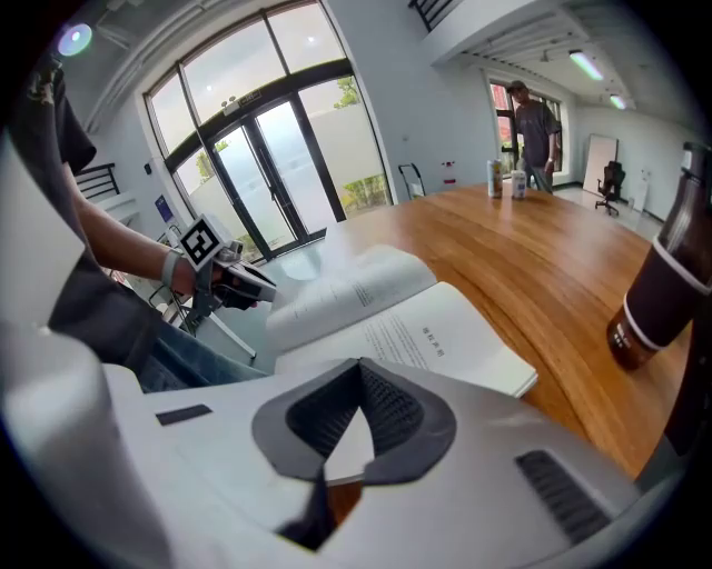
Estimate how far from the lens pixel column 305, row 256 is. [metres]
Answer:
2.74
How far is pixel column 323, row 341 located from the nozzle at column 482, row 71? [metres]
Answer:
no nozzle in view
How far are pixel column 278, row 215 and pixel column 365, row 198 from each other? [metres]
Answer:
1.58
Which lies at the greater depth: the book at column 423, row 335 or pixel column 296, row 148?
Answer:
pixel column 296, row 148
